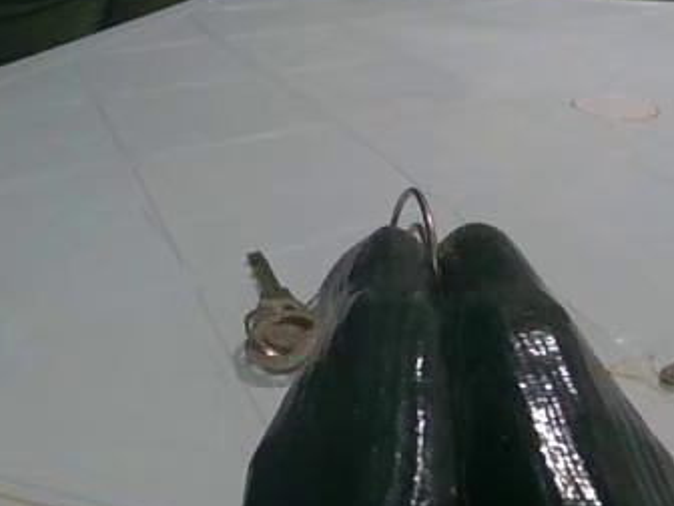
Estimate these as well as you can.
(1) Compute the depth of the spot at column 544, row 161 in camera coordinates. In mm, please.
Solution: 388 mm
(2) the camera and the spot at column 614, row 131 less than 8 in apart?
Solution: No
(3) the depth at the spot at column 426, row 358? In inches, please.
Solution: 2.7 in
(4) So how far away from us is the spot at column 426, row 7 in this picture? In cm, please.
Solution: 74.8 cm
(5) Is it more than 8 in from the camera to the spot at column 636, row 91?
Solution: Yes
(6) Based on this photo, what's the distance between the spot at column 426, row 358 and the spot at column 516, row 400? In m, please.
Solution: 0.008 m
